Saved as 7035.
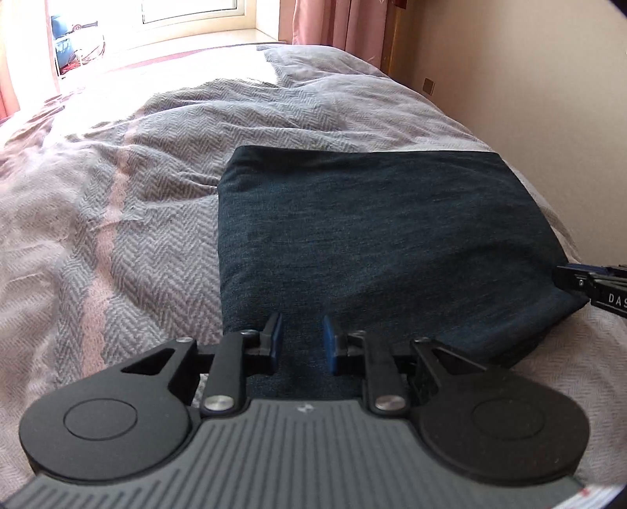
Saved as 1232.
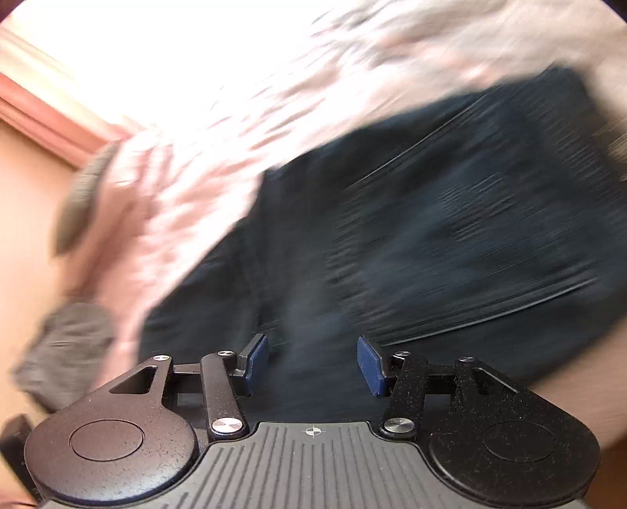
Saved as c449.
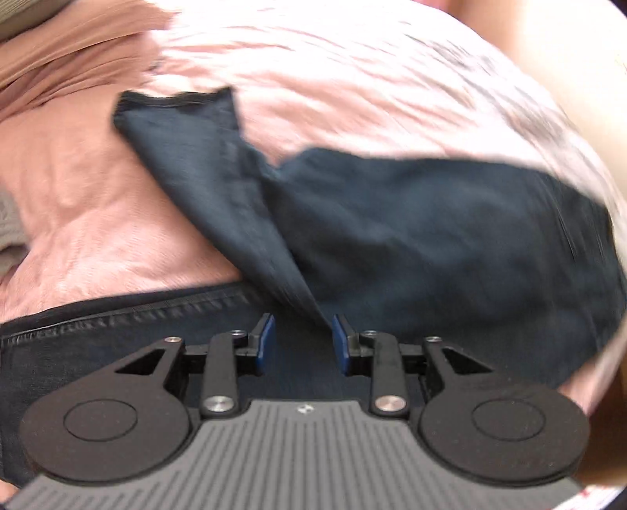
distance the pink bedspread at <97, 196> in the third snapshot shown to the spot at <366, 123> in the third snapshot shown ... 12.8 inches.
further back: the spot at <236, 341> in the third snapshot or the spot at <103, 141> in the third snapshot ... The spot at <103, 141> in the third snapshot.
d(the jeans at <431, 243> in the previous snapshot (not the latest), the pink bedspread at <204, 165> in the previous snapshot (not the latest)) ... 21.9 inches.
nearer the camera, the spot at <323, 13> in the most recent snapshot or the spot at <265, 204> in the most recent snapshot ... The spot at <265, 204> in the most recent snapshot.
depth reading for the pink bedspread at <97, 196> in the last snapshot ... 9.2 inches.
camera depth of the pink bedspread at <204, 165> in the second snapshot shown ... 23.0 inches.
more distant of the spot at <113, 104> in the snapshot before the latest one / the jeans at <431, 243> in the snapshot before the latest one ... The spot at <113, 104> in the snapshot before the latest one.
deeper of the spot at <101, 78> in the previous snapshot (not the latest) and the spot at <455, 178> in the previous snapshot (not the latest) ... The spot at <101, 78> in the previous snapshot (not the latest).
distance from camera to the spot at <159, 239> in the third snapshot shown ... 8.8 inches.
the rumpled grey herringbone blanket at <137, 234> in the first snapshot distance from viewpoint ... 9.2 inches.
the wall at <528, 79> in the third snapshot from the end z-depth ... 29.4 inches.
